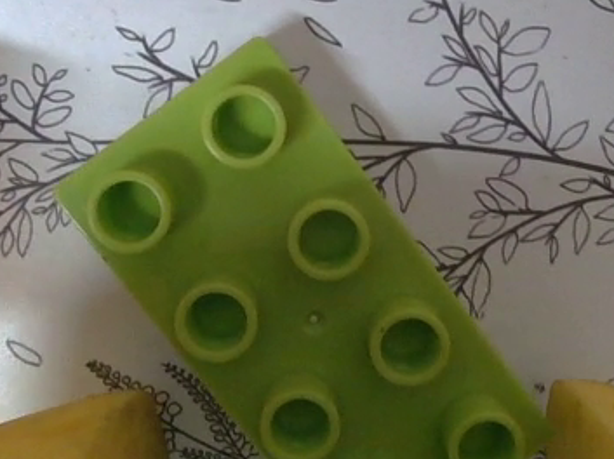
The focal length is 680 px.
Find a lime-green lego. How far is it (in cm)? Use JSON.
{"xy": [303, 322], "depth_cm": 8.1}
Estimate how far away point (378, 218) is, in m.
0.080
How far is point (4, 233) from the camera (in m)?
0.089
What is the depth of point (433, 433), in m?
0.084
